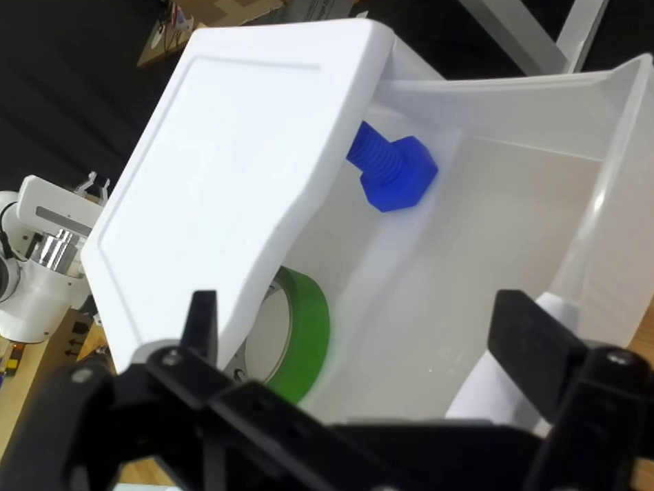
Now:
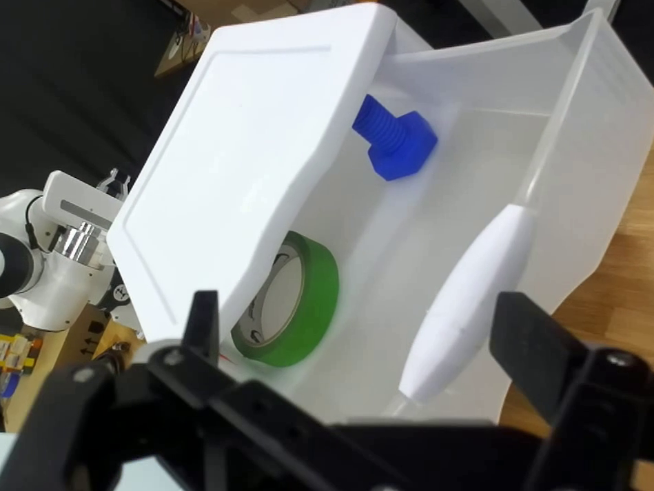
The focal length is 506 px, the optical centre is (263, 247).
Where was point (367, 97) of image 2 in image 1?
[362, 125]
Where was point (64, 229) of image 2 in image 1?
[41, 237]
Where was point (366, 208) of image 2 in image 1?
[359, 240]
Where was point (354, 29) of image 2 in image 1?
[346, 50]
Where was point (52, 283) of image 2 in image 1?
[28, 294]
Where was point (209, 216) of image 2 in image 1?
[189, 247]
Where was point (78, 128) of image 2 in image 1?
[58, 121]
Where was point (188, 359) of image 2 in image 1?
on the gripper
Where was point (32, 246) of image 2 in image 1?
[7, 256]
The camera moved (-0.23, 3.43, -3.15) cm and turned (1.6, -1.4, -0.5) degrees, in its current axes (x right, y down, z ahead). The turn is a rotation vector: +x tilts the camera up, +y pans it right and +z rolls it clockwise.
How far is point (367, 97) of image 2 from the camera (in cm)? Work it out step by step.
Same point in image 1: (362, 125)
Lens distortion: small
With the camera's turn undone = (362, 125) rotated by (-1.6, 1.4, 0.5) degrees = (375, 140)
Parallax in y = 140 - 97 = 43 px
Pixels from centre = 140 - 247 = -107 px
Depth = (focal length × move down - pixels from centre × move ahead) / parallax = (506 × 3.43 - (-107) × (-3.15)) / 43 = (1735.58 - 337.05) / 43 = 1398.53 / 43 = 32.5 cm
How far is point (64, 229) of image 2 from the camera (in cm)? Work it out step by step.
Same point in image 1: (41, 237)
Lens distortion: small
With the camera's turn undone = (41, 237) rotated by (-1.6, 1.4, 0.5) degrees = (56, 249)
Parallax in y = 249 - 229 = 20 px
Pixels from centre = 249 - 247 = 2 px
Depth = (focal length × move down - pixels from centre × move ahead) / parallax = (506 × 3.43 - 2 × (-3.15)) / 20 = (1735.58 - (-6.3)) / 20 = 1741.88 / 20 = 87.1 cm
